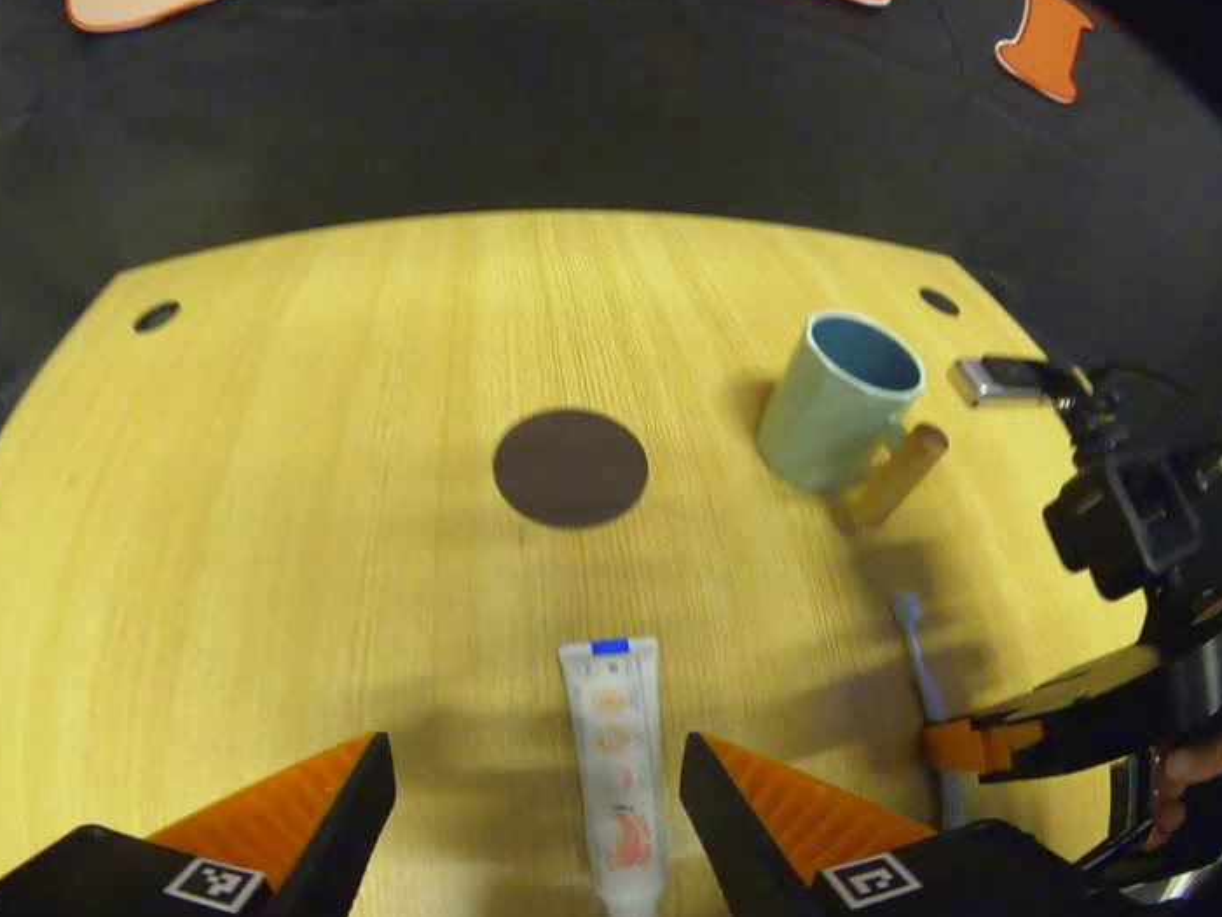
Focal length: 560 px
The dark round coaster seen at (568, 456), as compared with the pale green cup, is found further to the left in the image.
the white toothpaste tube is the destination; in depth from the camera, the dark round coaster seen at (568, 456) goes closer
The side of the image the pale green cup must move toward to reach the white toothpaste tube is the left.
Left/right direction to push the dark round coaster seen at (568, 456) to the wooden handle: right.
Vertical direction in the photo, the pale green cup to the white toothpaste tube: down.
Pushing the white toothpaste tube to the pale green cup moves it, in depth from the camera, farther
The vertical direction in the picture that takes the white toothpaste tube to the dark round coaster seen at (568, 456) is up.
